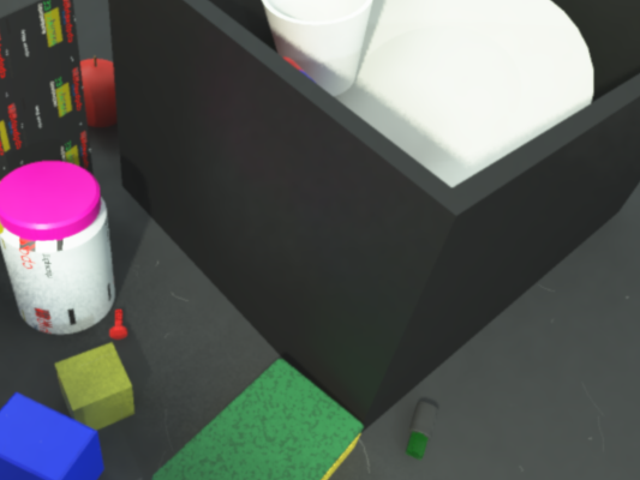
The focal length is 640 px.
Can you tell how far the cup at [320, 1] is from the camera in inches? Leave out the unit. 20.5
Compared to the block at [40, 455], how much farther from the lens is the spot at [627, 185] in inches? Leave out the unit. 9.3
From the camera, how far is the cube at [96, 387] in inches? Leave out the unit. 15.7
What distance is the sponge at [261, 450] from the camera at in inches? Leave out the unit. 15.6
